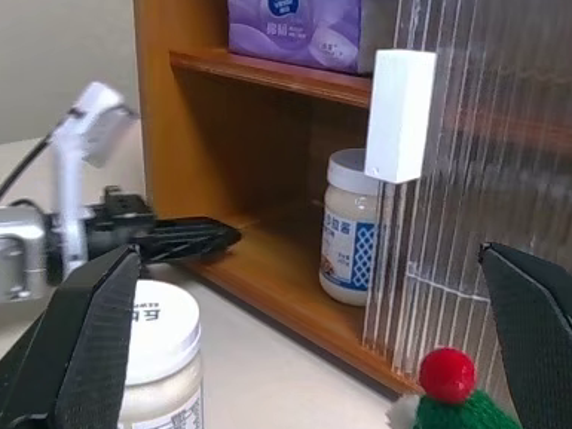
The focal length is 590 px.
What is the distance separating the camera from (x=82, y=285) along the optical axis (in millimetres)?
87

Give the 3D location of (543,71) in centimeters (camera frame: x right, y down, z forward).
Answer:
(9.6, -5.4, 22.5)

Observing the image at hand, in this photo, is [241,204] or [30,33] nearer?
[241,204]

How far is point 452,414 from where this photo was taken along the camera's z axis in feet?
0.481

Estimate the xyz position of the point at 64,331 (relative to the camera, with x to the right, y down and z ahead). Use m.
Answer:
(-0.030, 0.016, 0.077)

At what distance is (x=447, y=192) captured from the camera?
264 mm

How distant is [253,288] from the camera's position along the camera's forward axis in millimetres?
389

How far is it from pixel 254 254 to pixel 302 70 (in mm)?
147

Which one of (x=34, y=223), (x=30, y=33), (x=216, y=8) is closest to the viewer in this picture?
(x=34, y=223)

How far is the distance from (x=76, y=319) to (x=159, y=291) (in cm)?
17.3

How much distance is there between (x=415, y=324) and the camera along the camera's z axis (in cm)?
29.4

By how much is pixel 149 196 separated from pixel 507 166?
26.7cm

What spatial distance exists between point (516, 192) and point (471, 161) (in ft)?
0.074

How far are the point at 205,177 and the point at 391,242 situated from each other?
0.644ft

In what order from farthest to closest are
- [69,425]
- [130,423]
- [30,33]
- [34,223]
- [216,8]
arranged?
[30,33] → [216,8] → [34,223] → [130,423] → [69,425]

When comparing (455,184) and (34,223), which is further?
(34,223)

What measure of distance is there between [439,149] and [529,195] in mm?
43

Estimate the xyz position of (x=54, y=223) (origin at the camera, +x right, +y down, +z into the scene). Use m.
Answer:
(-0.138, 0.005, 0.343)

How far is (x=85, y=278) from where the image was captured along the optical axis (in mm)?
90

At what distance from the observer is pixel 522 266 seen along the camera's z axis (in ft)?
0.322

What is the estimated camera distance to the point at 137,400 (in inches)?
8.54

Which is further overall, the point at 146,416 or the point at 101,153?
the point at 101,153

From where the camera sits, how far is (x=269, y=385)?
1.075 feet
